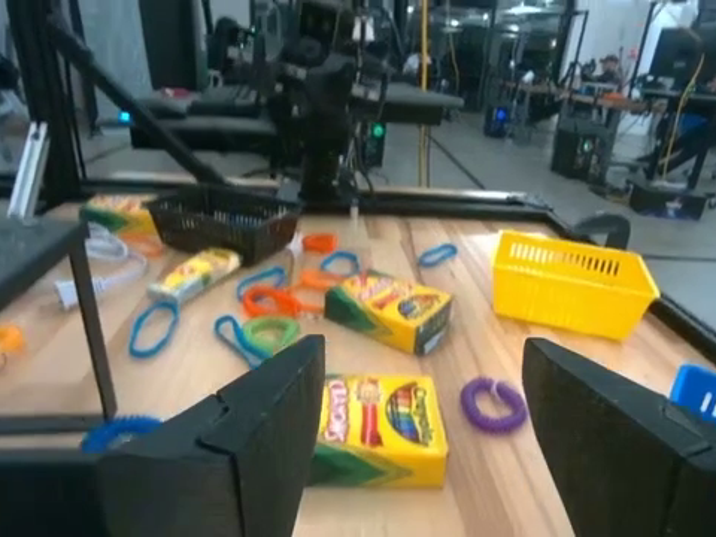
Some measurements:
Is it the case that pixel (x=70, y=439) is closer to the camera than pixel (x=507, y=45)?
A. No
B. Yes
B

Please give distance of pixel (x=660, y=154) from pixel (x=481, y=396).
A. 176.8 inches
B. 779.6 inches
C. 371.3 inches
A

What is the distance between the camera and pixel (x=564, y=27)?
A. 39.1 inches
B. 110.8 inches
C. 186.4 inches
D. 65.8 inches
C

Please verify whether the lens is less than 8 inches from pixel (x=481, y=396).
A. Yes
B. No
B

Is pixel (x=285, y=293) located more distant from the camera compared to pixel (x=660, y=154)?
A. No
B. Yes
A

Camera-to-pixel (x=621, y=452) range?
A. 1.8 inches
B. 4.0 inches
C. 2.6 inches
C

